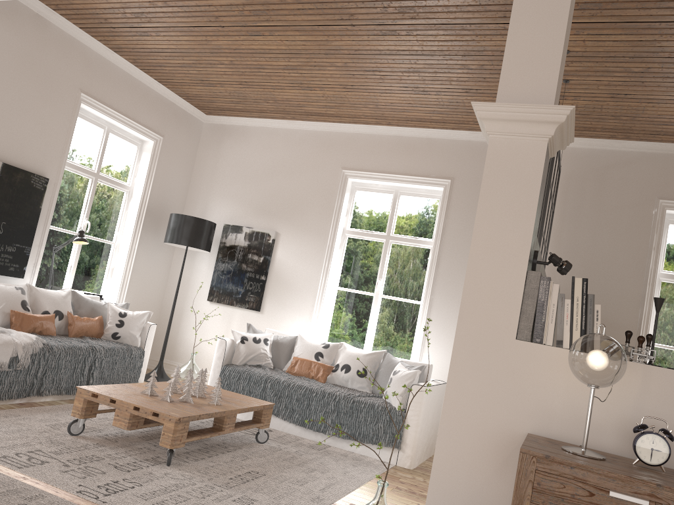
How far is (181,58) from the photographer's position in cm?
543

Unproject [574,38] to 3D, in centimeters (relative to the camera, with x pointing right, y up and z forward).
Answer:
(154, 139, 379)

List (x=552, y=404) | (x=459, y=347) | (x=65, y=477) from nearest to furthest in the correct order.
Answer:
(x=552, y=404)
(x=459, y=347)
(x=65, y=477)

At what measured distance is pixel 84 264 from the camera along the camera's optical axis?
6.01 metres

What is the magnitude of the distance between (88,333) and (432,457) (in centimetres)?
312

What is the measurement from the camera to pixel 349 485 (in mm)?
3677

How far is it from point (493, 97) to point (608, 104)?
90cm

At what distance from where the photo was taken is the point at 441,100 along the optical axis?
5.21 meters

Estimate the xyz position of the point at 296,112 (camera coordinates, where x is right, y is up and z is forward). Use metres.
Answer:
(-0.44, 1.52, 6.30)

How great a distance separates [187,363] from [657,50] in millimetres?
4793

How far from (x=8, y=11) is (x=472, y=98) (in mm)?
3865

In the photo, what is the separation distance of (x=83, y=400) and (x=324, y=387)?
6.48 ft

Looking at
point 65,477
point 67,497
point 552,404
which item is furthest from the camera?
point 65,477

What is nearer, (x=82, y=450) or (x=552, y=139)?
(x=552, y=139)

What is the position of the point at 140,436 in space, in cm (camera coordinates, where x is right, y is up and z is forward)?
(-130, -122, 386)

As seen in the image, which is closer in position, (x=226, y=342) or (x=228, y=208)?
(x=226, y=342)

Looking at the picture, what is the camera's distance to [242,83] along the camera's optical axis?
18.9ft

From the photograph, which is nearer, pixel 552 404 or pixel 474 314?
pixel 552 404

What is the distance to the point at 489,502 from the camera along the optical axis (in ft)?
7.13

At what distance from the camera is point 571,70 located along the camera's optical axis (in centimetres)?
423

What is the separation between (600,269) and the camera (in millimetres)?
5253

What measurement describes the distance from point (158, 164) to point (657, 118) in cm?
492

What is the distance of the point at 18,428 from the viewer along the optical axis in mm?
3501
